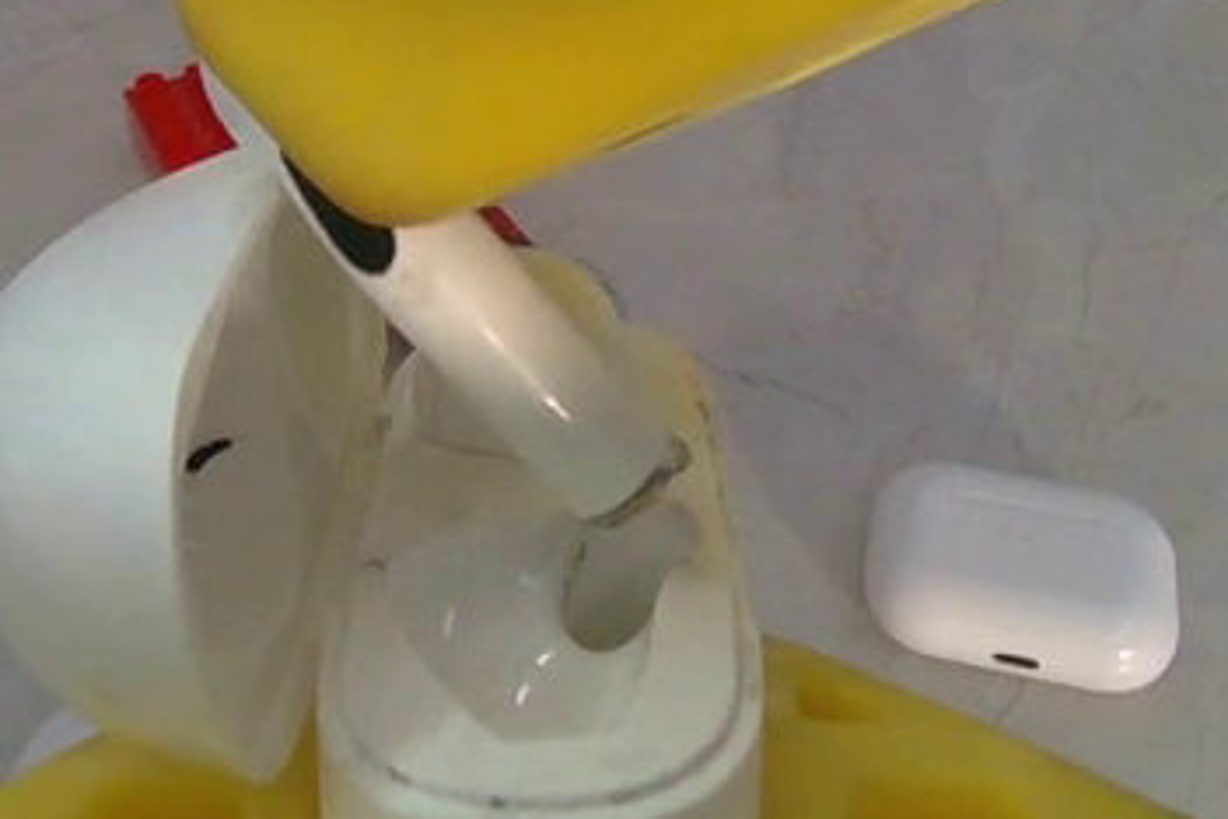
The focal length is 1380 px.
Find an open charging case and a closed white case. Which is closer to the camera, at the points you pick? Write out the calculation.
Open charging case: pixel (544, 750), depth ≈ 5.4 cm
Closed white case: pixel (1023, 575), depth ≈ 26.5 cm
Comparison: 5.4 < 26.5
Closer to the camera: open charging case
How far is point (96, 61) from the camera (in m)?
0.495
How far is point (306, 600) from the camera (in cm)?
6.5
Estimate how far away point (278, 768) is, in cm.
6.3
